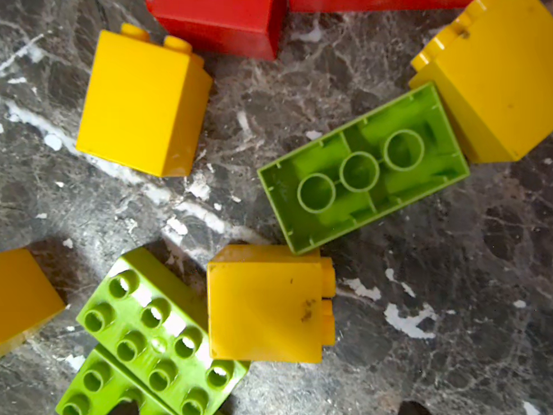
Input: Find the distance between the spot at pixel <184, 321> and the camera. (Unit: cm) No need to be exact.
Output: 14 cm
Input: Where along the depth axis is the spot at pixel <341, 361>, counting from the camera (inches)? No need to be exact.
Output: 6 in
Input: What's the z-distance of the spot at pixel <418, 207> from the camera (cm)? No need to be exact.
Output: 15 cm
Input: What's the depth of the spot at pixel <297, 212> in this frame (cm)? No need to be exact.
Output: 14 cm
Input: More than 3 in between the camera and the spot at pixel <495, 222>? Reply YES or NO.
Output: YES
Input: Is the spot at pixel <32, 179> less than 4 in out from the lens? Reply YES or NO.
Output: NO
